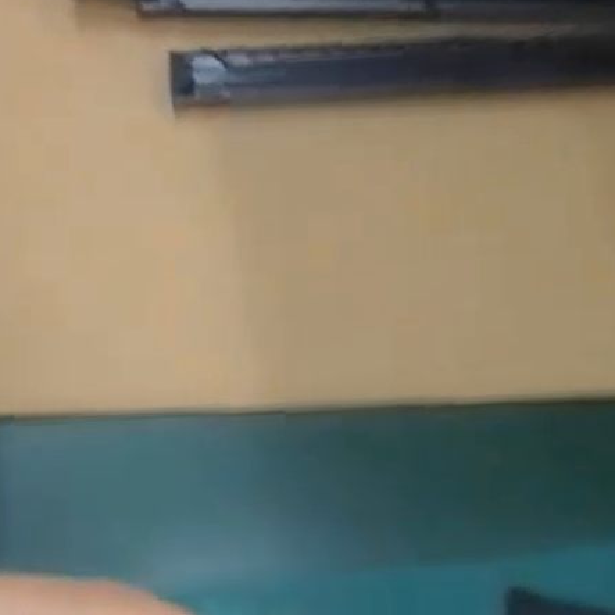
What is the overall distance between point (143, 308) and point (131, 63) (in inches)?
3.82

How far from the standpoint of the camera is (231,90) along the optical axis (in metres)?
0.395

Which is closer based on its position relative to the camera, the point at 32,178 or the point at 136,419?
the point at 136,419

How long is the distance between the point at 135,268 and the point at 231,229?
41 mm

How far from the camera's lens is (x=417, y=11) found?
41.8 centimetres

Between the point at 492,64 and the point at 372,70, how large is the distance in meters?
0.048

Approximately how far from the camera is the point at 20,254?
393 mm

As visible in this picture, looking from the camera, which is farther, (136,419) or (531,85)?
(531,85)

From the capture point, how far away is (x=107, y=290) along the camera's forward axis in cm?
40.5

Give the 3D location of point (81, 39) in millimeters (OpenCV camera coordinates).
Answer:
(-89, -106, 394)

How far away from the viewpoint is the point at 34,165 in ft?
1.266

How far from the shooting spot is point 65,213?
1.294 ft

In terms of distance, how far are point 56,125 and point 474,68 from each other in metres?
0.166

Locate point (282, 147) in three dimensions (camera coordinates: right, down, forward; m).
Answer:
(-0.010, -0.063, 0.402)

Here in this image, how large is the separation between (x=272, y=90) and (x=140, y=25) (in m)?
0.059

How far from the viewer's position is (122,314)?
1.336 ft

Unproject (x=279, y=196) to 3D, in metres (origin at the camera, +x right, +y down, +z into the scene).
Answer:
(-0.012, -0.044, 0.404)

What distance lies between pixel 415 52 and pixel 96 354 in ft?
0.573

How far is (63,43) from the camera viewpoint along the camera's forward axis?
0.391 metres

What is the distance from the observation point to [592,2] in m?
0.434

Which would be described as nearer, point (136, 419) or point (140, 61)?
point (136, 419)
